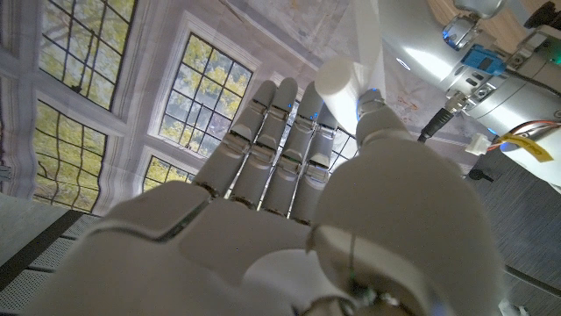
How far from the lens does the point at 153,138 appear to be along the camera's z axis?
0.552 metres

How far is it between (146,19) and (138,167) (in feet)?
1.192

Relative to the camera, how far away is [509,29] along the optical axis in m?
0.382

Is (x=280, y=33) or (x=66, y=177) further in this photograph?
(x=66, y=177)

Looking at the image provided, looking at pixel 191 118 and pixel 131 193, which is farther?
pixel 131 193

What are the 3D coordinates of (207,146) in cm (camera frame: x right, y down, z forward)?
(-22.8, -5.2, 58.0)

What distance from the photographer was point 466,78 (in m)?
0.168

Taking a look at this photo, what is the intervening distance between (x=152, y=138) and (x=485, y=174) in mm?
2127

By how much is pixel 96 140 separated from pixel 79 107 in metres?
0.083

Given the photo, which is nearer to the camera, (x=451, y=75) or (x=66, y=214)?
(x=451, y=75)

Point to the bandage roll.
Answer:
(337, 83)

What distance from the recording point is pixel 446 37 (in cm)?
16.3

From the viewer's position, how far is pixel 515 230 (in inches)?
54.70

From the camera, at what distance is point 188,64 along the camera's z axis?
1.601 ft

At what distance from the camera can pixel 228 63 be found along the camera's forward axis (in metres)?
0.500

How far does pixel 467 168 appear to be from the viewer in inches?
32.24

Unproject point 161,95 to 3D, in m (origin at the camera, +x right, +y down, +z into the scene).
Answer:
(-0.317, -0.167, 0.505)

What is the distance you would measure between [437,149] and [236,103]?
78.6 cm
